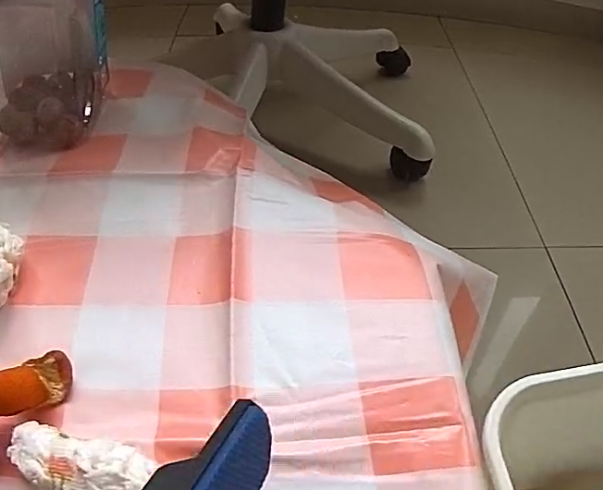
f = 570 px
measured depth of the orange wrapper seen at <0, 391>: 263 millimeters
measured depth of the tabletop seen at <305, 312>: 339 millimeters
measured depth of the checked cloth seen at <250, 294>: 345 millimeters
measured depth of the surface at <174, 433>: 283 millimeters
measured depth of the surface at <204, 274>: 357 millimeters
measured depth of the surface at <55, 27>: 371 millimeters
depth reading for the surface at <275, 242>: 373 millimeters
